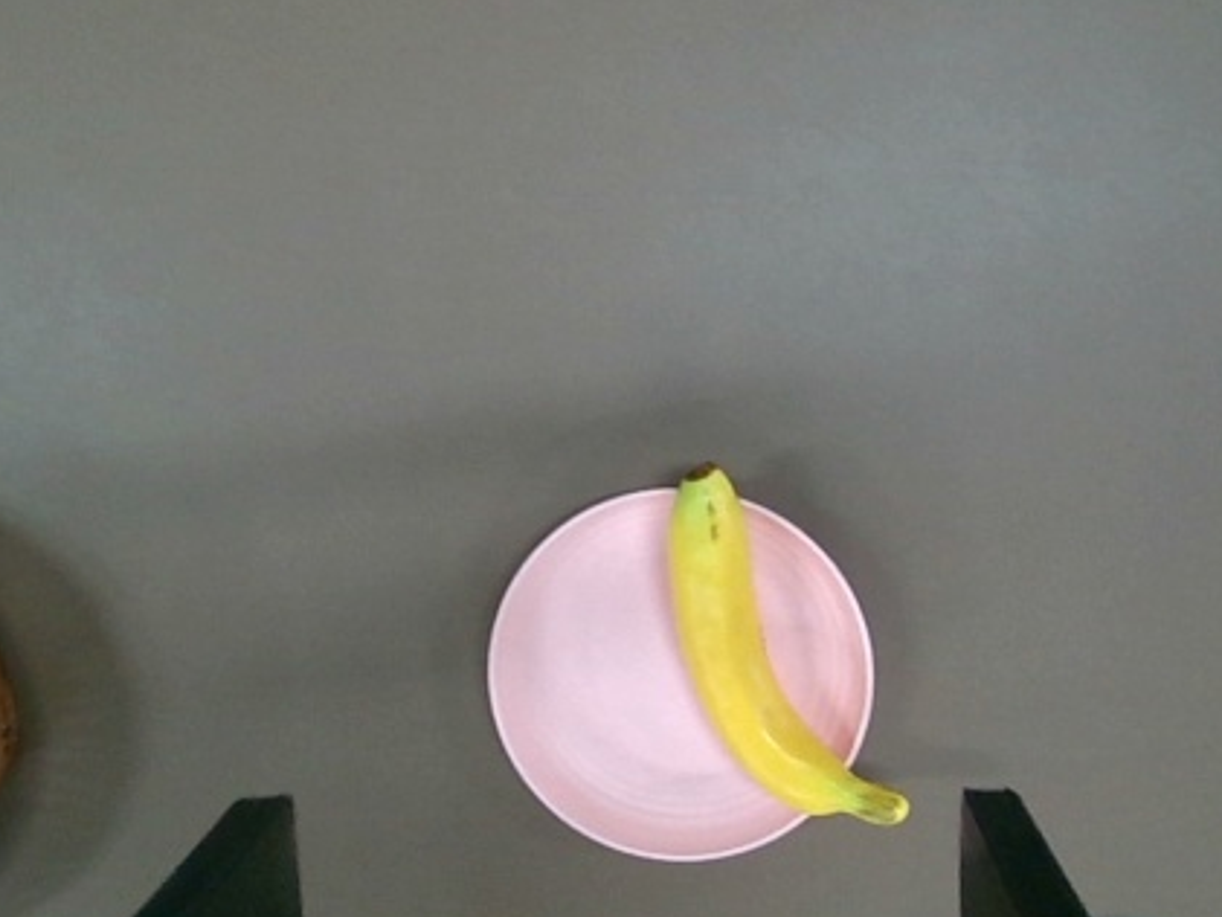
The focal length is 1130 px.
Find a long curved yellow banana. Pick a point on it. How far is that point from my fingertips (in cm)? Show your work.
Where the fingertips would meet: pixel (630, 814), depth ≈ 16.4 cm
Long curved yellow banana: pixel (759, 721), depth ≈ 54.9 cm
Forward = object depth − fingertip depth = 54.9 − 16.4 = 38.5 cm
Right of the fingertips ≈ 3.8 cm
Down from the fingertips ≈ 9.5 cm
Distance = √(forward² + right² + down²) = √(38.5² + 3.8² + 9.5²) = 39.8 cm
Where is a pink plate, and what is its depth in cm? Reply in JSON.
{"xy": [596, 706], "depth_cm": 59.0}
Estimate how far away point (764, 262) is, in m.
0.573
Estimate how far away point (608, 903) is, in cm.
60.9
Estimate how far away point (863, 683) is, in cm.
56.9
